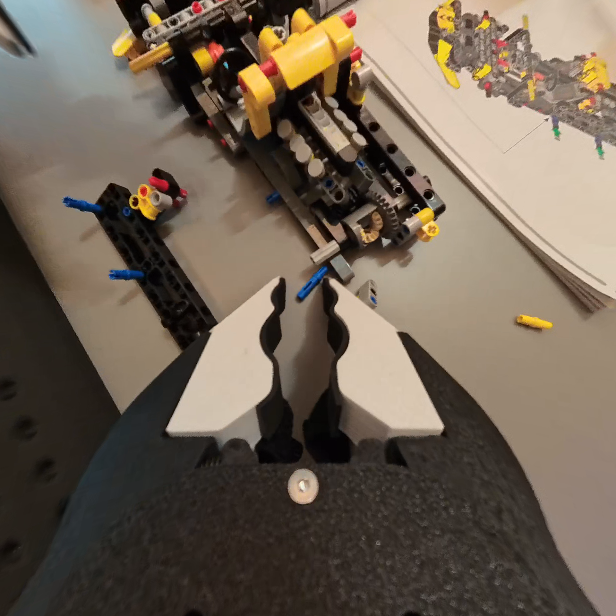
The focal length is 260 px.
In terms of distance to the camera, between the black beam at pixel [146, 260] and the spot at pixel [558, 105] the larger belongs to the spot at pixel [558, 105].
In terms of distance to the camera, between the spot at pixel [600, 202] and the spot at pixel [258, 454] the larger belongs to the spot at pixel [600, 202].
In terms of distance to the camera, between the spot at pixel [102, 438] and the spot at pixel [481, 269] the larger belongs to the spot at pixel [481, 269].
From the black beam at pixel [146, 260] to the blue pin at pixel [311, 286] it is 9.2 centimetres.
